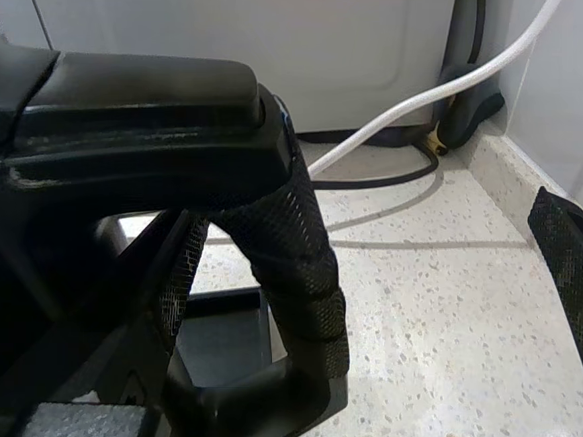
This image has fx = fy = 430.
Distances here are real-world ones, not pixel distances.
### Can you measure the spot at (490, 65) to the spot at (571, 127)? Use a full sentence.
The real-world distance between the spot at (490, 65) and the spot at (571, 127) is approximately 89 millimeters.

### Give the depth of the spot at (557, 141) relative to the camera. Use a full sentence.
The depth at the spot at (557, 141) is 291 millimeters.

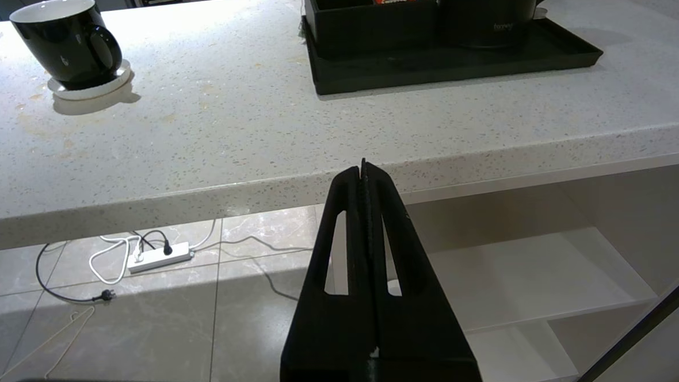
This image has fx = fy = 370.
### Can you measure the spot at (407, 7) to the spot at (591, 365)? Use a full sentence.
The real-world distance between the spot at (407, 7) and the spot at (591, 365) is approximately 861 millimeters.

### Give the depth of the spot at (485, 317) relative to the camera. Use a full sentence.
The depth at the spot at (485, 317) is 644 millimeters.

